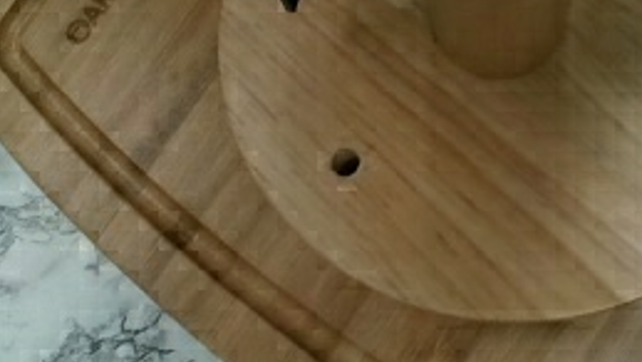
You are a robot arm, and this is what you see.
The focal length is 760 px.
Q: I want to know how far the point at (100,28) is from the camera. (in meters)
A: 0.234 m
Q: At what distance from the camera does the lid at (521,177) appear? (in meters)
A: 0.176 m
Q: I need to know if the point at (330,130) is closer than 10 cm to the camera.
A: No
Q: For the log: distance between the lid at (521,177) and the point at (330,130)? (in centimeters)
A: 4.7 cm
